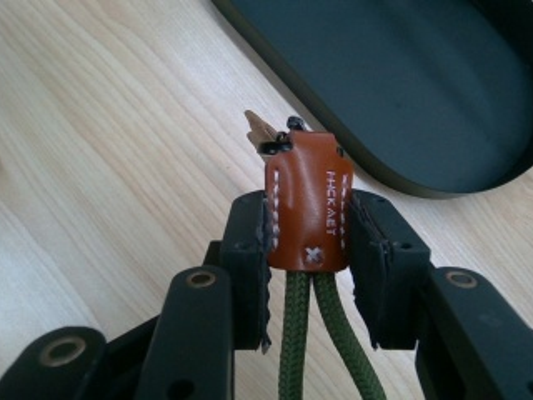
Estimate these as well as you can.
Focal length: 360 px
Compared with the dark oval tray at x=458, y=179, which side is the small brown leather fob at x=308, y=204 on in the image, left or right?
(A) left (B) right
A
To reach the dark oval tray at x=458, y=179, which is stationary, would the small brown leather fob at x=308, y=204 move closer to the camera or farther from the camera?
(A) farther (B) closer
A
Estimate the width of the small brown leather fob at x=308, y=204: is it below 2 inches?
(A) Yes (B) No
A
